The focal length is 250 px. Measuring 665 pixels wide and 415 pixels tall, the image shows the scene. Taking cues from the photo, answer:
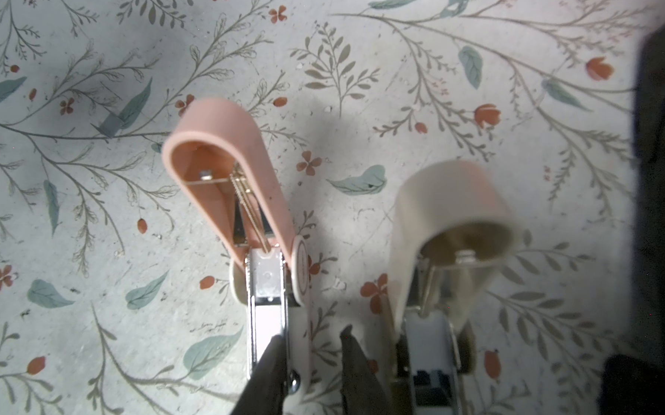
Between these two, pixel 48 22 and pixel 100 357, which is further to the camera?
pixel 48 22

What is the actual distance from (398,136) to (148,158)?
0.140m

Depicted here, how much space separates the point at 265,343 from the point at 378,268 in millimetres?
56

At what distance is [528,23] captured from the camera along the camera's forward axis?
0.133 metres

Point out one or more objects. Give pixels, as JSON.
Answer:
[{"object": "stapler", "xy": [237, 171]}]

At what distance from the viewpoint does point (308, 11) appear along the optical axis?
0.148m

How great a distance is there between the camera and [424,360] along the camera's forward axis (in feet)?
0.293

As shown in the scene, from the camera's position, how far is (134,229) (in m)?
0.130

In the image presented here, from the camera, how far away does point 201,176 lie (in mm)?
66

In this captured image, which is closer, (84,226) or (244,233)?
(244,233)

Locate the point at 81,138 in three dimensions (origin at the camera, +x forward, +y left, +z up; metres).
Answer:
(0.145, 0.157, 0.040)

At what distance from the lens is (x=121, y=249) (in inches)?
5.05

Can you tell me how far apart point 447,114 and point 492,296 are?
0.263 ft

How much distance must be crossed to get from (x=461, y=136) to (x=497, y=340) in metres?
0.084

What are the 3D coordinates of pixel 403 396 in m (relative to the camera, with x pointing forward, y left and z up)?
(0.092, -0.025, -0.064)

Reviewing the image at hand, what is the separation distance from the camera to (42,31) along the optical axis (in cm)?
16.7

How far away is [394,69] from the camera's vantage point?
0.135 metres
